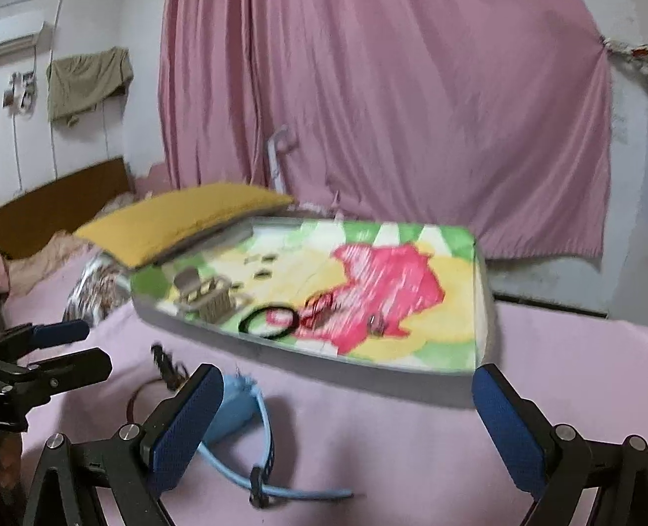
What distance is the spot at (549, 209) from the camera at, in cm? 98.2 centimetres.
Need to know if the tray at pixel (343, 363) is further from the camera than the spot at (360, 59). No.
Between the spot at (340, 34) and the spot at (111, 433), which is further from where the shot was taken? The spot at (340, 34).
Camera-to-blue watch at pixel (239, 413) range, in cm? 16.8 centimetres.
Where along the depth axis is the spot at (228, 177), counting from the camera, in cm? 168.1 centimetres.
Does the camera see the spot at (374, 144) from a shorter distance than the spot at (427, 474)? No.
